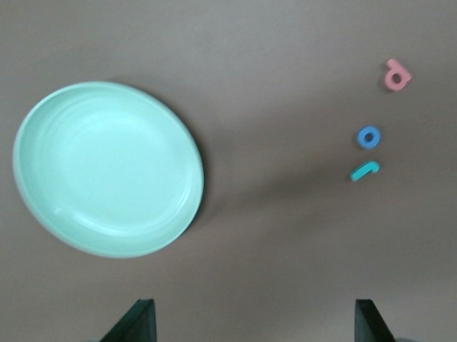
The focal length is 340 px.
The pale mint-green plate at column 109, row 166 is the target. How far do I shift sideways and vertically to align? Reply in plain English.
Move 181 mm left and 57 mm up.

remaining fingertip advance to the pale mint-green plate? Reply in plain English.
Roughly 223 mm.

